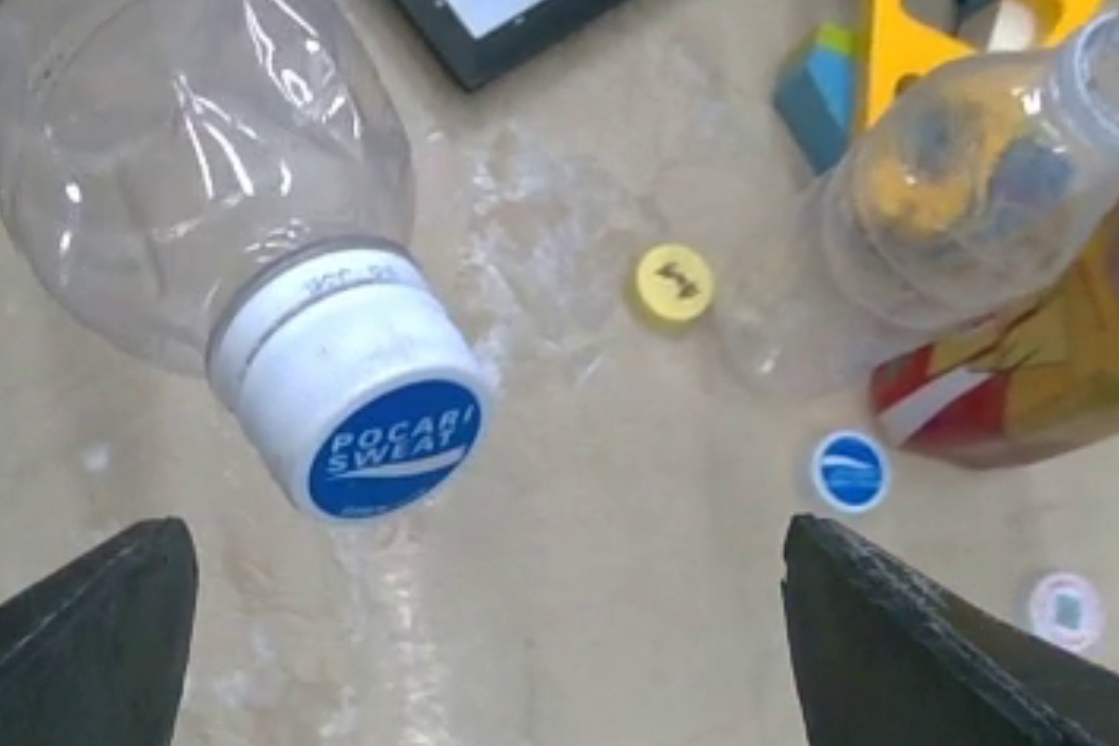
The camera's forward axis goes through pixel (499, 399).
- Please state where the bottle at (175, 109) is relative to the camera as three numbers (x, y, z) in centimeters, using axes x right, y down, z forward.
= (-4.2, -3.8, 16.2)
